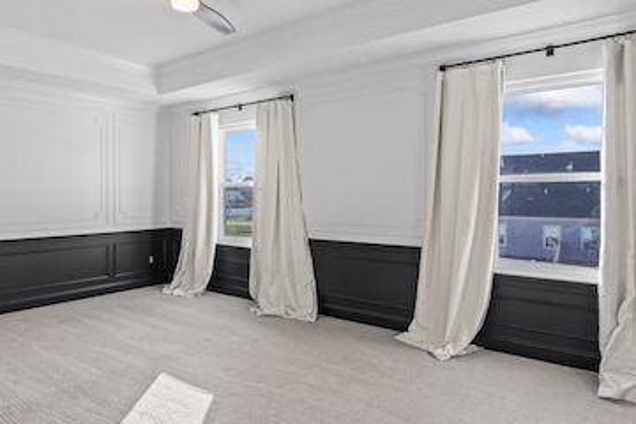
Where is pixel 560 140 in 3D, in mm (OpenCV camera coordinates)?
(1737, -533, 3775)

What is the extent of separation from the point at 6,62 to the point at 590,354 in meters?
5.05

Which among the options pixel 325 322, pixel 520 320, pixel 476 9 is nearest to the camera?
pixel 476 9

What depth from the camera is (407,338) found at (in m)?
4.06

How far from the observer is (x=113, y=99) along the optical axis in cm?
538

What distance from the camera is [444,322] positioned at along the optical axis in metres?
3.92

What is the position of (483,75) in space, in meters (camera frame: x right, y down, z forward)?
(1.21, -1.03, 3.78)

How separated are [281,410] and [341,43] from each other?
2643mm

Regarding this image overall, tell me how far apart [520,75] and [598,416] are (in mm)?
2276

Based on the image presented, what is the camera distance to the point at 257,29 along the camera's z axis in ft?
13.3

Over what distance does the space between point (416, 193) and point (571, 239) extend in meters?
1.16

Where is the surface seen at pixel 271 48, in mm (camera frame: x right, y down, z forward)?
(-423, -1424, 4160)

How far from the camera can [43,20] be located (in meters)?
3.63

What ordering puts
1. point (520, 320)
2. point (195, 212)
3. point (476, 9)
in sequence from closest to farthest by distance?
point (476, 9) < point (520, 320) < point (195, 212)

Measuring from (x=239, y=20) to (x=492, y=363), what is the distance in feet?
10.5

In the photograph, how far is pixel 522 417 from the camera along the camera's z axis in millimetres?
2793

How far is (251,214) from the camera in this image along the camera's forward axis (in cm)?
559

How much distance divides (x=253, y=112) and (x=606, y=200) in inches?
133

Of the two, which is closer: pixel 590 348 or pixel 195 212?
pixel 590 348

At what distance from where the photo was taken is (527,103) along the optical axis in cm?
387

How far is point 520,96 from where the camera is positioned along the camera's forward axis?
3.88m

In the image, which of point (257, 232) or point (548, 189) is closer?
point (548, 189)

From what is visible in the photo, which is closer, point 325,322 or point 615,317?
point 615,317
